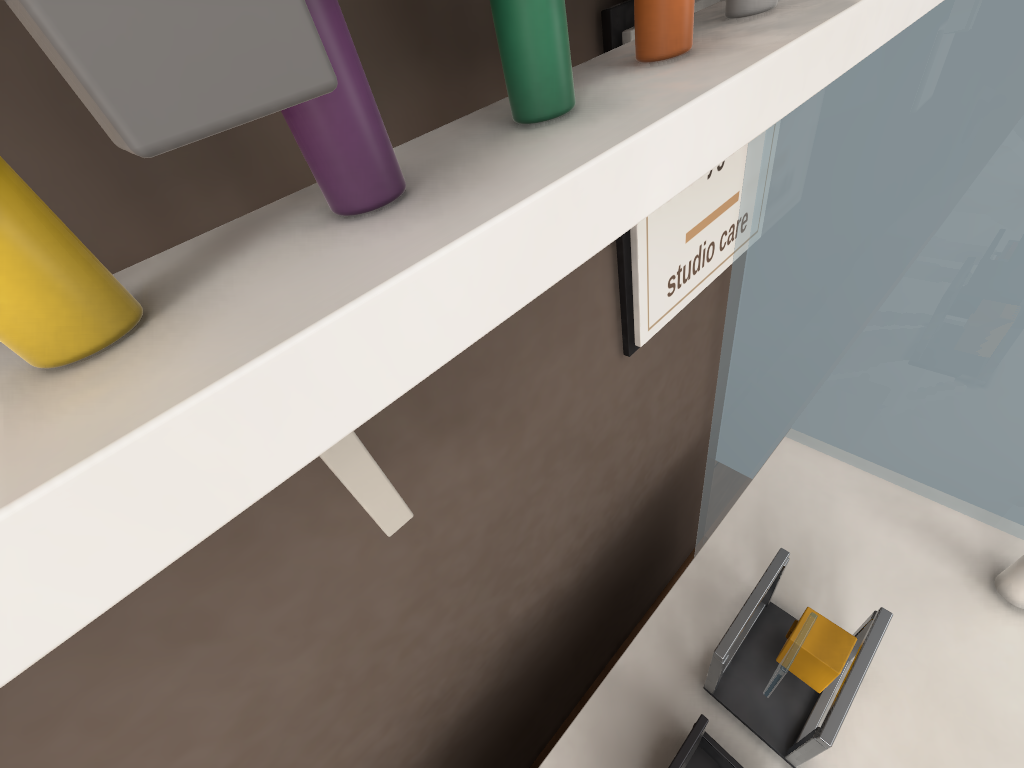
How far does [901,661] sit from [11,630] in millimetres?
938

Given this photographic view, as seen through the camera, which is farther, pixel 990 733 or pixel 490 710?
pixel 490 710

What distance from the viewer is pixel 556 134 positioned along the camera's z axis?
0.695ft

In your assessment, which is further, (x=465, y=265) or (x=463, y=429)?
(x=463, y=429)

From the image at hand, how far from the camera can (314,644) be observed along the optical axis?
1.634 feet

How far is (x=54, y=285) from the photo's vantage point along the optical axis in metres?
0.130

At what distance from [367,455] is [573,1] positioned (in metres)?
0.443

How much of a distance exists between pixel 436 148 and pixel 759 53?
18.6 centimetres

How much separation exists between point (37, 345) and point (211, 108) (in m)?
0.116

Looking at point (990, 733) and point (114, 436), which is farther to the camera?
point (990, 733)

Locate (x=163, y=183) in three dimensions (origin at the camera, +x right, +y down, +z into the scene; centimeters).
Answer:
(-21.0, -12.1, 26.1)

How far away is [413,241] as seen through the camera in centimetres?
15.3

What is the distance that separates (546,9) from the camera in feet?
0.663

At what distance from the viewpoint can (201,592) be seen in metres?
0.380

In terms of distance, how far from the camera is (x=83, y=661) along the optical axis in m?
0.337

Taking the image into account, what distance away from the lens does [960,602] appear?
2.193 ft

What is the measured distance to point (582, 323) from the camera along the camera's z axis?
605 millimetres

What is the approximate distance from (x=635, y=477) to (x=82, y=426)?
960 mm

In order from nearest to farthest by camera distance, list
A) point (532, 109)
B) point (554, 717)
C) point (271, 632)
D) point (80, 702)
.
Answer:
point (532, 109) → point (80, 702) → point (271, 632) → point (554, 717)

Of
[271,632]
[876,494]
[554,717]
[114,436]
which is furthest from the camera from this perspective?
[554,717]

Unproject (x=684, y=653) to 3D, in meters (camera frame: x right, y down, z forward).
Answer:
(0.279, 0.436, 0.700)

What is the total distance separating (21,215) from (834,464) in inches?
43.65

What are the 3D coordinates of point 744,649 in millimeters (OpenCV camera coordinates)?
(364, 415, 676)
